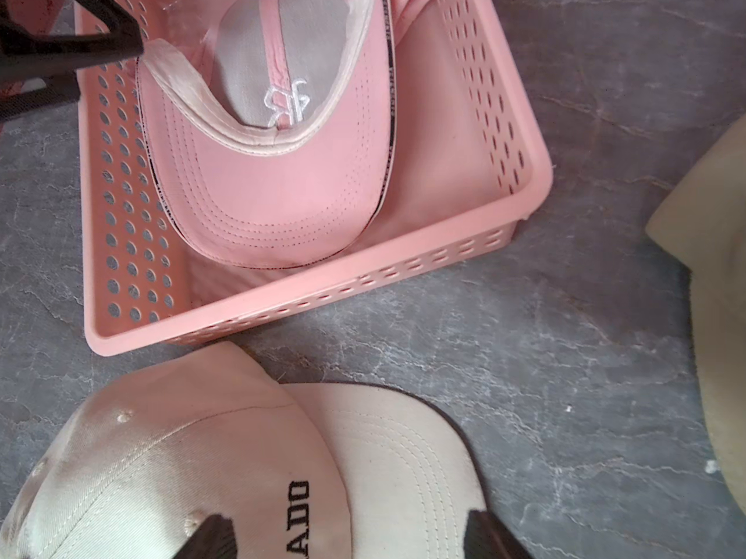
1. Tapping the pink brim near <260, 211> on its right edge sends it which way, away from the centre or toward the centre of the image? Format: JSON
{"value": "away from the centre"}
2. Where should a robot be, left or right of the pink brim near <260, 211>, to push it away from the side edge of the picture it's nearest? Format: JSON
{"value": "left"}
